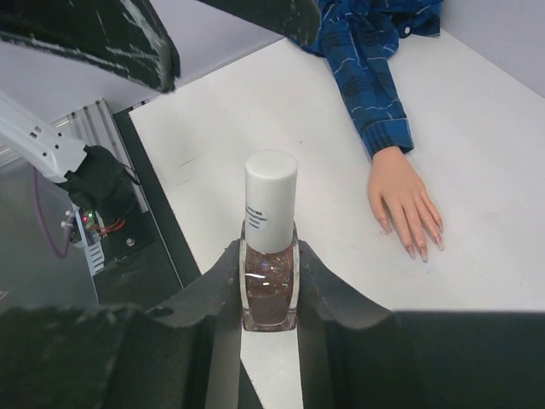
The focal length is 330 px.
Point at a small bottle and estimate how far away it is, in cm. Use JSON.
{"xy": [269, 243], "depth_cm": 10.8}
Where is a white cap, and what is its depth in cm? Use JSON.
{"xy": [271, 169], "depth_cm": 9.6}
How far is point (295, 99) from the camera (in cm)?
68.8
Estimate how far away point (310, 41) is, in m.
0.149
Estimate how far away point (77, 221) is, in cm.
61.3
